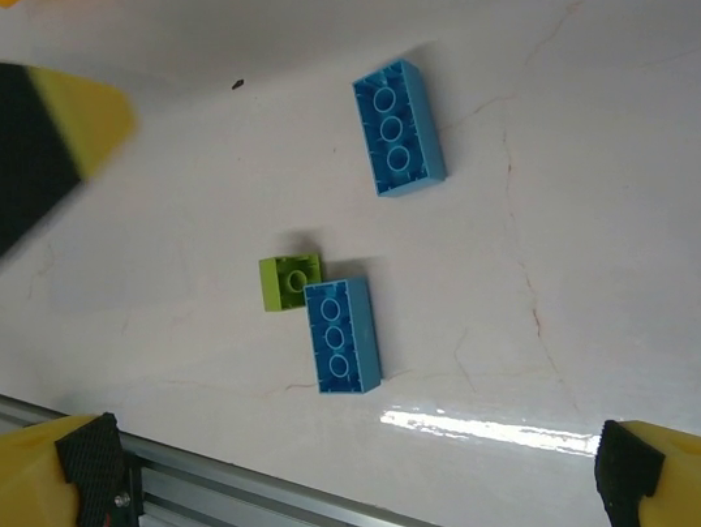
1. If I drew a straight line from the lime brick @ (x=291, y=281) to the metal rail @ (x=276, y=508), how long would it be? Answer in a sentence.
A string stretched from the lime brick @ (x=291, y=281) to the metal rail @ (x=276, y=508) would measure 0.167 meters.
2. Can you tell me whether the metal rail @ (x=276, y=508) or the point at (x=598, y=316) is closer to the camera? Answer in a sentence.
Measured from the camera, the closer of the metal rail @ (x=276, y=508) and the point at (x=598, y=316) is the point at (x=598, y=316).
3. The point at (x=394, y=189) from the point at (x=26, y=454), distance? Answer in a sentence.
Measured in 3D, the distance from the point at (x=394, y=189) to the point at (x=26, y=454) is 0.212 meters.
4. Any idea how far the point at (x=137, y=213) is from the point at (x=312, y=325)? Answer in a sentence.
Measured in 3D, the distance from the point at (x=137, y=213) to the point at (x=312, y=325) is 0.216 meters.
